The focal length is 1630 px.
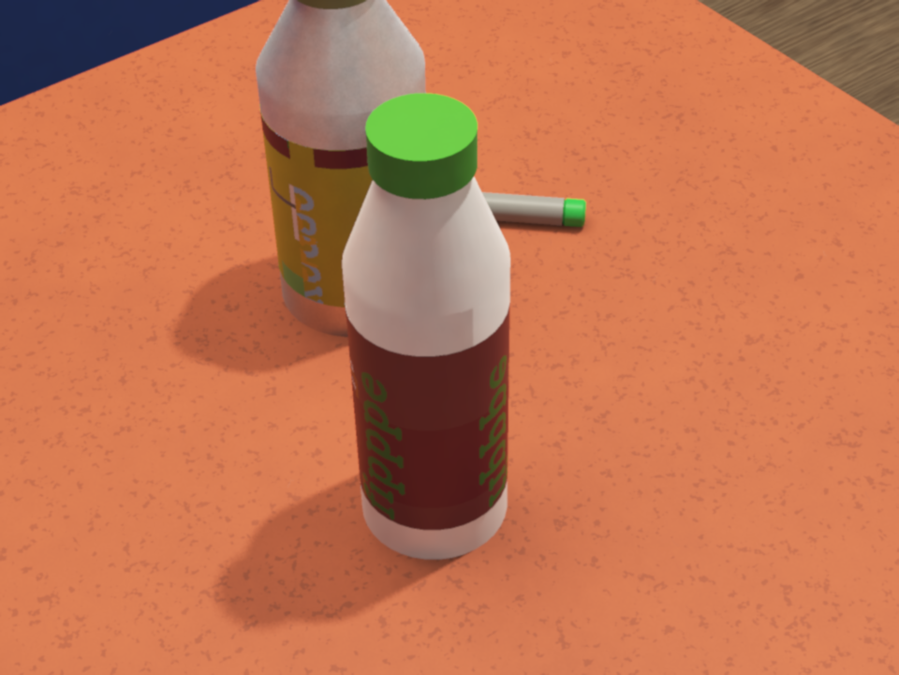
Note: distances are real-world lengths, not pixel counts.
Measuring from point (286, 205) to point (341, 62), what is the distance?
2.54 inches

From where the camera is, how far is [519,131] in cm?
68.8

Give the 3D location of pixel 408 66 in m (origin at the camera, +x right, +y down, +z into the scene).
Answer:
(-0.014, -0.090, 0.539)

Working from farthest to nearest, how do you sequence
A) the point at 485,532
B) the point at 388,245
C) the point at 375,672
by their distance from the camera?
the point at 485,532 → the point at 375,672 → the point at 388,245

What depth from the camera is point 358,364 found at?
0.48 meters

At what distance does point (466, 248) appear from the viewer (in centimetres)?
44.7

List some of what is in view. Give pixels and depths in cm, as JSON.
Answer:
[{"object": "bottle", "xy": [428, 334], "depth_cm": 45.5}]

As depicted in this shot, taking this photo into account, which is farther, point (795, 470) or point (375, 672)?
point (795, 470)

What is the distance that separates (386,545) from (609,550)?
73 mm

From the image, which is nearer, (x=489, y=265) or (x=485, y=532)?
(x=489, y=265)

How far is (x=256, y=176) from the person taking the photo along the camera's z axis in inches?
26.36

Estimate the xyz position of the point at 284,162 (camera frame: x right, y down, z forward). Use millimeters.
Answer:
(-56, -60, 554)

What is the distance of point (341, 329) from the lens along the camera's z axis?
1.964 feet

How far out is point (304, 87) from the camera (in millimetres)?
530

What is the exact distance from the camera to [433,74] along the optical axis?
719mm

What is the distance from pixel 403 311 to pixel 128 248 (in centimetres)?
22.1

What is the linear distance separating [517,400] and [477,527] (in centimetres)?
6.8

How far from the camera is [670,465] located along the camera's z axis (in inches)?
21.79
